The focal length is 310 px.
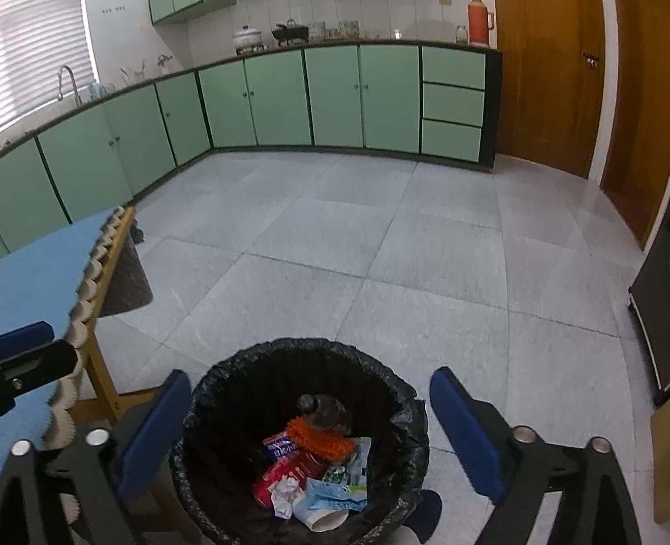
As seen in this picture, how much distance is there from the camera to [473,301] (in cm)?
93.8

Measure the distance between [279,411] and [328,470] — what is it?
0.142m

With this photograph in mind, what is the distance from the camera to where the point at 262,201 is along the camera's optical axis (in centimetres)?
154.1

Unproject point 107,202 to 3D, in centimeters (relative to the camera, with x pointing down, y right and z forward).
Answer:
(-45.2, -139.8, 152.4)

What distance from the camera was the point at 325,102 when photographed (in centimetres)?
180.6

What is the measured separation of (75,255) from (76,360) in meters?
0.328

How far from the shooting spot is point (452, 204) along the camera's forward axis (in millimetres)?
1411

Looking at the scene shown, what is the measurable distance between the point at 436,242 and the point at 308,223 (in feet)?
1.792

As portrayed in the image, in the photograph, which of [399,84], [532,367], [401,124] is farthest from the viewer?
[401,124]

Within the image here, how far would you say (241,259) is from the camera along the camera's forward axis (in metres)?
1.166

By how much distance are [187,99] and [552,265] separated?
253.8 cm

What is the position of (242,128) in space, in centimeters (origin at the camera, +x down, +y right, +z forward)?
(-110.9, -69.3, 213.8)

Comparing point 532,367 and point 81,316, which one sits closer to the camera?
point 81,316

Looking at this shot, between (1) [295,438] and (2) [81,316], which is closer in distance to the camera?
(2) [81,316]

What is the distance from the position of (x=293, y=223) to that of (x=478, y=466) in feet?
4.335

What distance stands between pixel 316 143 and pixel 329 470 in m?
1.993

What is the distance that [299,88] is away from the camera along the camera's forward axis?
70.79 inches

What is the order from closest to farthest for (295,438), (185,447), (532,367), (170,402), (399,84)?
(170,402), (185,447), (295,438), (532,367), (399,84)

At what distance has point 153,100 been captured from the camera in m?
1.643

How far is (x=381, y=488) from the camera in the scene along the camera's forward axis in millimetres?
361

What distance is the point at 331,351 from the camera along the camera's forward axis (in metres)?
0.468

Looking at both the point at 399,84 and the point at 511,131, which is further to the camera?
the point at 511,131

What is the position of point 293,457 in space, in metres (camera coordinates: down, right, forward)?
(0.333, -0.069, 0.489)
